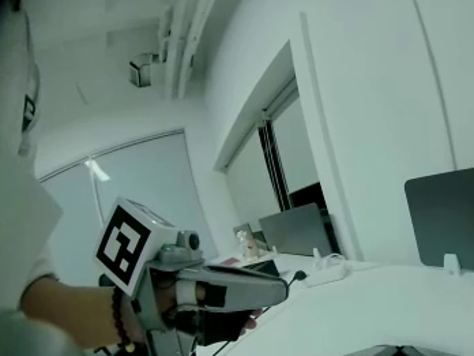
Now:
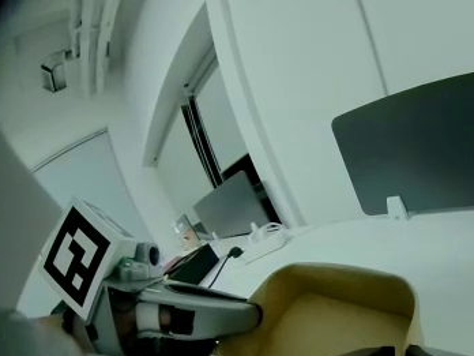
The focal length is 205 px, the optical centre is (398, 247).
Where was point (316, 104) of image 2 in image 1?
[388, 153]
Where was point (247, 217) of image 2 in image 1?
[308, 239]
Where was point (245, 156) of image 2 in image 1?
[316, 184]
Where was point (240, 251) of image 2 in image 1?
[304, 275]
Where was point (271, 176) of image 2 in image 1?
[338, 209]
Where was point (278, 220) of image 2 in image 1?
[338, 250]
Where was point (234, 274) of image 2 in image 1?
[296, 295]
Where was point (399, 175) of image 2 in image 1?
[459, 237]
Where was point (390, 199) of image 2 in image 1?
[447, 256]
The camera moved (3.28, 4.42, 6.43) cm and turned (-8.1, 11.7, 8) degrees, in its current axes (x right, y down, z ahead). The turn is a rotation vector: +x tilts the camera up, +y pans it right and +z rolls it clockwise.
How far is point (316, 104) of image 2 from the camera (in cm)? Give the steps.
Same point in image 1: (388, 153)
Lens distortion: too large to triangulate
Depth ≈ 48.3 cm
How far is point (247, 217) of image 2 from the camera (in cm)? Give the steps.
Same point in image 1: (308, 239)
Lens distortion: too large to triangulate
Depth ≈ 71.9 cm
